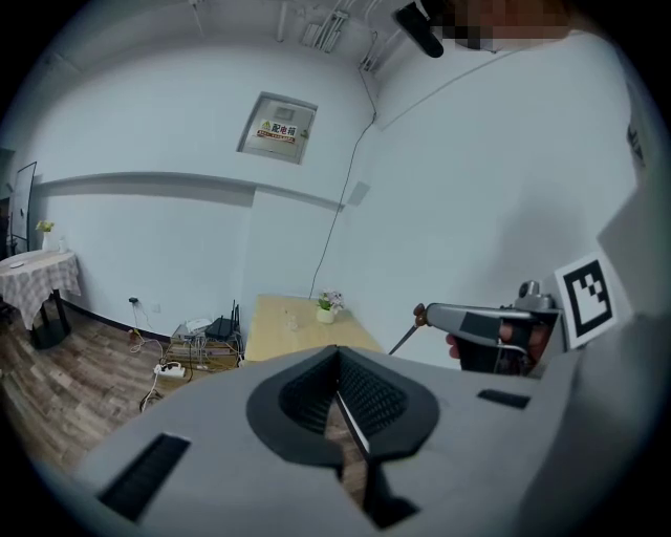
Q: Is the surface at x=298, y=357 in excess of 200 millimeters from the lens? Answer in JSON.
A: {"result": false}
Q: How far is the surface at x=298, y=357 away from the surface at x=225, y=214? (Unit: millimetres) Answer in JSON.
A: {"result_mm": 1307}
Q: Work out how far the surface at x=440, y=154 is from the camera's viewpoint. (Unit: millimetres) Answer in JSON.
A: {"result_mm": 568}
